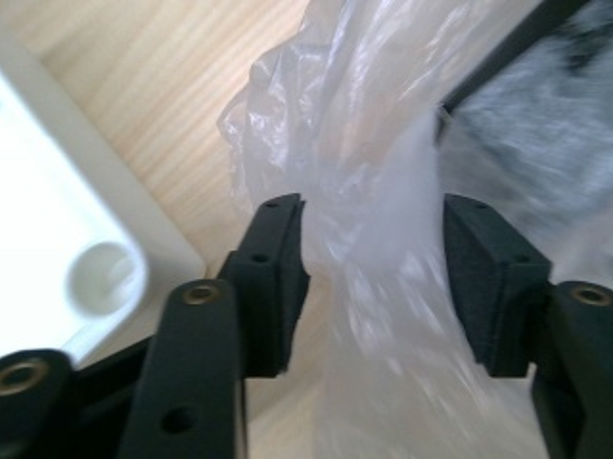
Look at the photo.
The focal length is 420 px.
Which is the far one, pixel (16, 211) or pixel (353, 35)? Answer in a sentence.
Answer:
Pixel (16, 211) is the farther one.
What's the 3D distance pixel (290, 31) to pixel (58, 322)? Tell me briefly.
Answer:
16.0 centimeters or so.
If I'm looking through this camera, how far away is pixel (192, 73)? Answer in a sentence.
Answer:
I'd estimate 19.5 centimeters.
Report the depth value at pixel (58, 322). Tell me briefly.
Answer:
Looks like 18.1 centimeters.
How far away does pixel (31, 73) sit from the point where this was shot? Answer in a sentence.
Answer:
That's 17.0 centimeters.
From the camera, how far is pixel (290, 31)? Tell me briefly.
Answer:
Roughly 18.9 centimeters from the viewpoint.
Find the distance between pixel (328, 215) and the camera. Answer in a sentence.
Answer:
The camera is 16.0 centimeters from pixel (328, 215).
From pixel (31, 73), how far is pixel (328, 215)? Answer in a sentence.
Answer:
It's about 12.8 centimeters.
